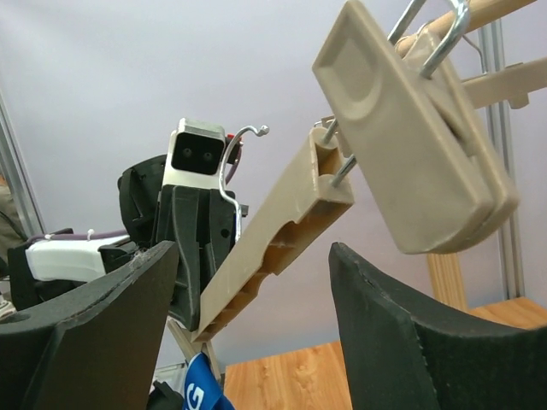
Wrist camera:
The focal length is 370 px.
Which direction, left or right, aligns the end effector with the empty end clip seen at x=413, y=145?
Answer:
Right, I think.
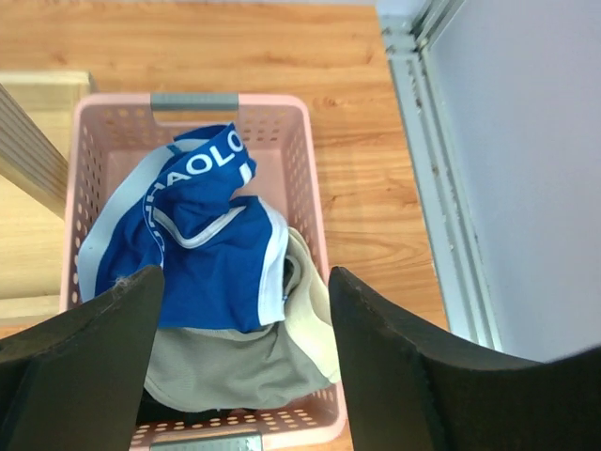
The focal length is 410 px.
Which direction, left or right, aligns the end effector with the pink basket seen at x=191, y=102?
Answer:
Left, I think.
